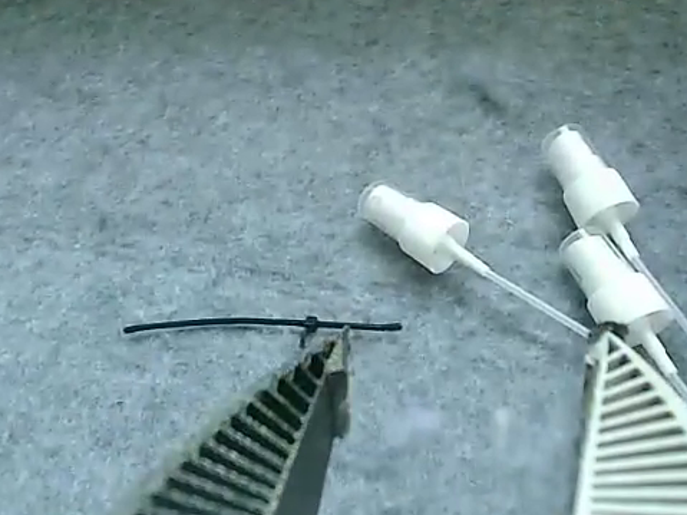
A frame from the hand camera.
Camera distance of the surface at (x=221, y=484)? Use m. Number only.
Answer:
0.094
Please tell me the depth of the surface at (x=95, y=105) as seen from the camera. Use m. Number only.
Answer:
0.334
Work out how far the surface at (x=494, y=281) is from the surface at (x=382, y=303). Use m. Number only.
Answer:
0.043
Depth of the surface at (x=332, y=382) from the viewer? Use m. Number only.
Answer:
0.124
Estimate how far from the lens the surface at (x=284, y=415) is. Use m. Number only.
Answer:
0.114
How far back from the lens is the surface at (x=521, y=289)? Use m. Number only.
Answer:
0.233
What's the camera depth reading for the surface at (x=494, y=281)? Use m. Number only.
Answer:
0.241
